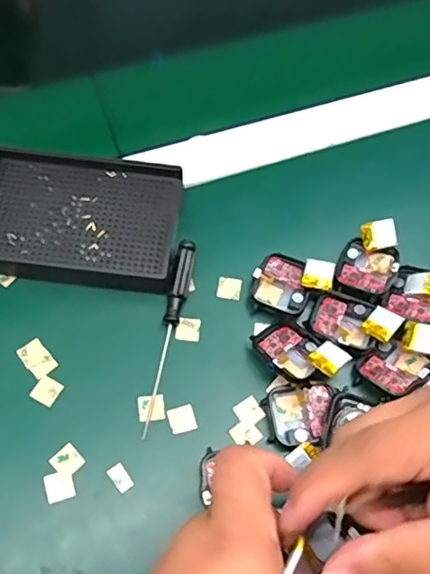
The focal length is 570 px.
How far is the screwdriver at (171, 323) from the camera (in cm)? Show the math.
Edge pixels: (184, 240), (144, 440)
True span across the view ≈ 13.1 cm
Span in pixels = √((184 - 144)² + (440 - 240)²) = 204 px
Distance from the camera = focal length · true span / span in pixels = 570 · 13.1 / 204 = 36.6 cm
